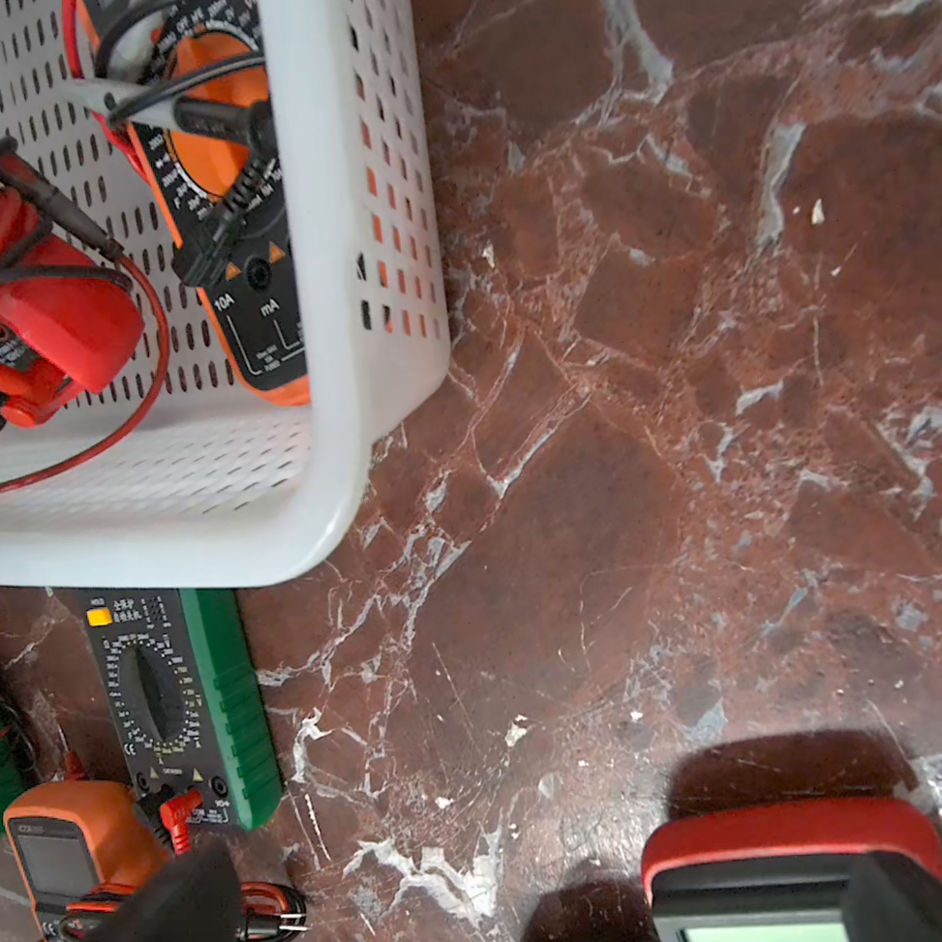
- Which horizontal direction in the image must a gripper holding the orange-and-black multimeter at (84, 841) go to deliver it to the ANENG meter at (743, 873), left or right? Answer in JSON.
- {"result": "right"}
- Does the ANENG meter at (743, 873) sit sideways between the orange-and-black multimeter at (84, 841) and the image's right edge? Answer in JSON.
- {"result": "yes"}
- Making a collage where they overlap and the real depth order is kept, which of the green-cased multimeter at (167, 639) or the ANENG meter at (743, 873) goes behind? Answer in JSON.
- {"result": "the green-cased multimeter"}
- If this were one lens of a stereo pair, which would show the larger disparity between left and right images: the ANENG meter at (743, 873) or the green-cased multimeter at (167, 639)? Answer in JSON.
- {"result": "the ANENG meter"}
